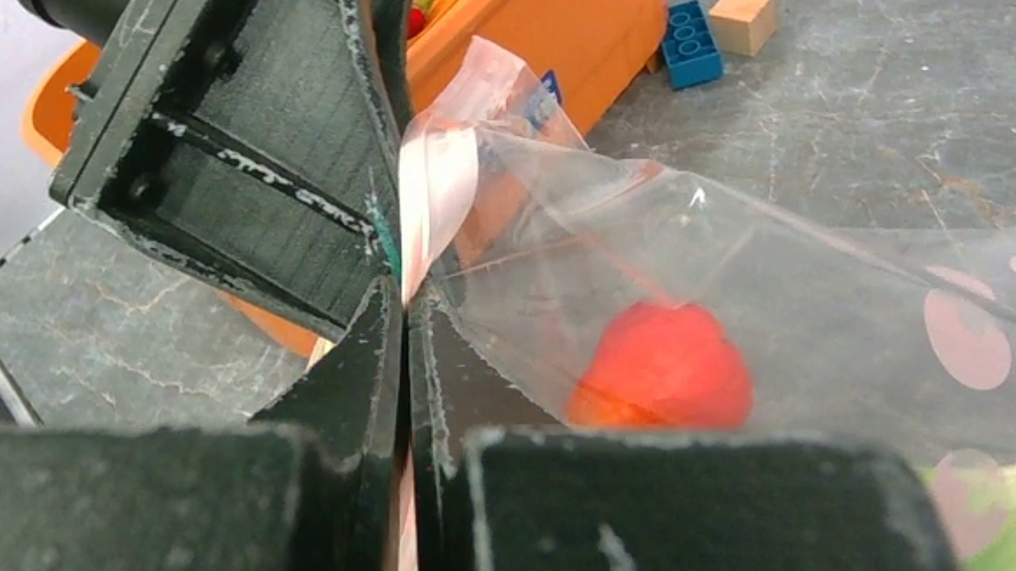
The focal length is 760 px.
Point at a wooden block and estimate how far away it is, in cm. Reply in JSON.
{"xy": [739, 16], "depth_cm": 47.0}
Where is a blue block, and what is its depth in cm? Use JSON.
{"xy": [692, 44], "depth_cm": 48.2}
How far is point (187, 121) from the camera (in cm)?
14.7
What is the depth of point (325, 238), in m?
0.153
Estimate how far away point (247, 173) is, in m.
0.150
